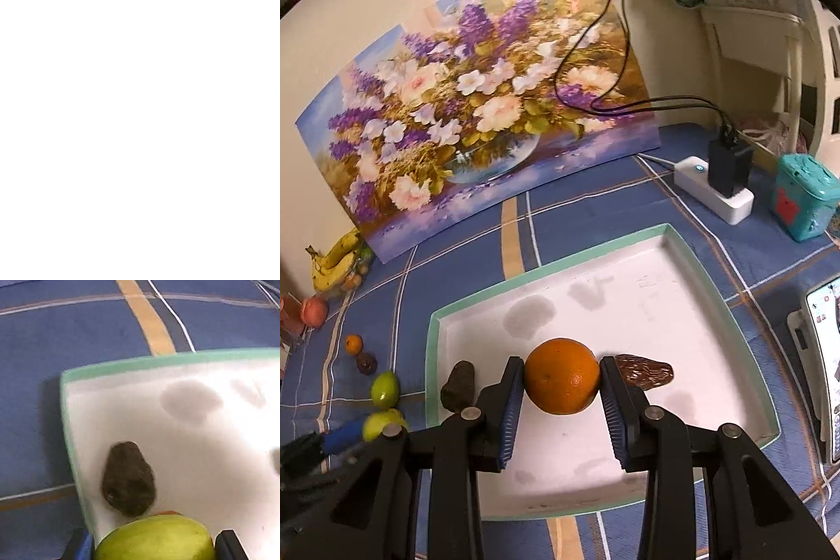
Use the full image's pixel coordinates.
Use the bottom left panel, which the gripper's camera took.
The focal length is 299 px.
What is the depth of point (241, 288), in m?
0.394
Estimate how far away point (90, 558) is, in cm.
11.2
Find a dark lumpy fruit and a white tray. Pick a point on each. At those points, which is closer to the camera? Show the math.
Dark lumpy fruit: at (128, 479), depth ~ 19.1 cm
White tray: at (276, 398), depth ~ 29.0 cm
Depths: 19.1 < 29.0
Closer to the camera: dark lumpy fruit
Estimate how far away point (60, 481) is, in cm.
21.6
